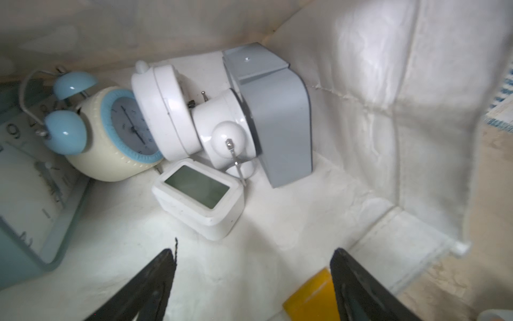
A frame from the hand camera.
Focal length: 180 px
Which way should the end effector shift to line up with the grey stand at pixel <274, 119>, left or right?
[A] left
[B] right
[B]
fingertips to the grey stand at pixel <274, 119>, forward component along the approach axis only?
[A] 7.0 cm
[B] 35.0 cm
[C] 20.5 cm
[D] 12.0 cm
[A]
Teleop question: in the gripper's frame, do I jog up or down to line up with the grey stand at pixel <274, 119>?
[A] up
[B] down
[A]
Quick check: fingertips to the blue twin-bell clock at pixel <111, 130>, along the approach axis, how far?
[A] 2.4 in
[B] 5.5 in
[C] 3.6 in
[C]
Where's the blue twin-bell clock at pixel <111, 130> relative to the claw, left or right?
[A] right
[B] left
[B]
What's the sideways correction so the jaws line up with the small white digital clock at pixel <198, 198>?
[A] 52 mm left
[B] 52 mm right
[A]
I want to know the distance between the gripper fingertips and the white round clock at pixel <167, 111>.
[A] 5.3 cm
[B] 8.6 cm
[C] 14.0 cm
[C]
